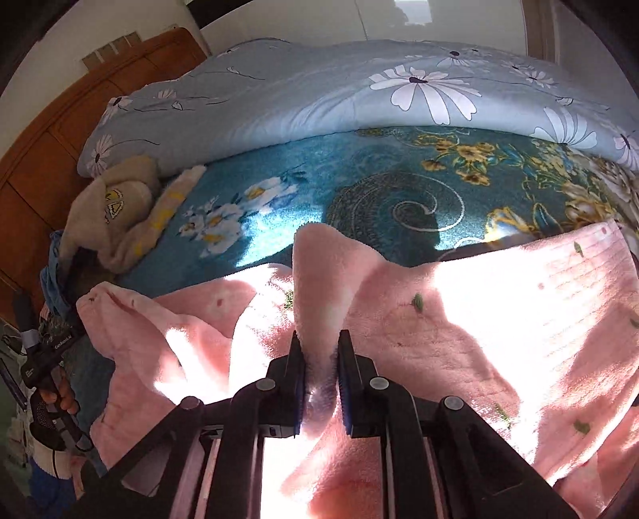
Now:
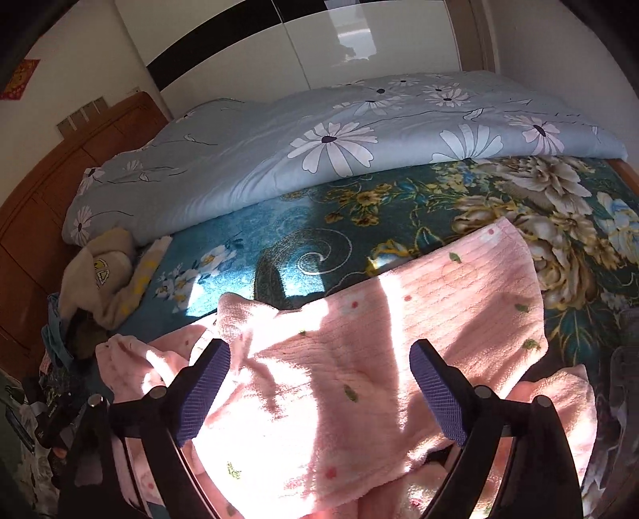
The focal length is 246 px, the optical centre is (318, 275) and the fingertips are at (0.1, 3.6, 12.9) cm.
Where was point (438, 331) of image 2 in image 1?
[570, 334]
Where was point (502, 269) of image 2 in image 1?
[615, 275]
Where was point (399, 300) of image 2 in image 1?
[534, 287]
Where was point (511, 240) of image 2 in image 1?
[621, 247]
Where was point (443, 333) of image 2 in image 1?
[574, 337]
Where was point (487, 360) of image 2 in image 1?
[613, 378]
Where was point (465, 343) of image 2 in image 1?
[592, 354]
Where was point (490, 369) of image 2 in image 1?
[615, 388]
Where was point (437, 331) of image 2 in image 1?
[569, 333]
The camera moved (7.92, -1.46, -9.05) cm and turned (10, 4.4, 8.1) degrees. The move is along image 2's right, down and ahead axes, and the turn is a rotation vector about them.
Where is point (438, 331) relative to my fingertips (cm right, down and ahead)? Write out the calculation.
Match in image 1: (570, 334)
Lens distortion: too large to triangulate
Depth by eye ≈ 20.6 cm
Right of the camera ≈ 11.2 cm
Down from the camera ≈ 5.3 cm
Offset = (right, down, depth) - fingertips = (11.2, 5.3, 20.6) - (0.1, 3.6, 12.9) = (11.1, 1.7, 7.7) cm
Is that point where the fingertips would close? no
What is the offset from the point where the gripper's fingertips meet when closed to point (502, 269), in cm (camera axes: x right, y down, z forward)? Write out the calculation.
Match in image 1: (615, 275)
Lens distortion: too large to triangulate
Depth by eye ≈ 20.9 cm
Right of the camera ≈ 19.7 cm
Down from the camera ≈ -0.6 cm
Offset = (right, down, depth) - fingertips = (19.7, -0.6, 20.9) - (0.1, 3.6, 12.9) = (19.6, -4.2, 8.0) cm
Is that point where the fingertips would close? no
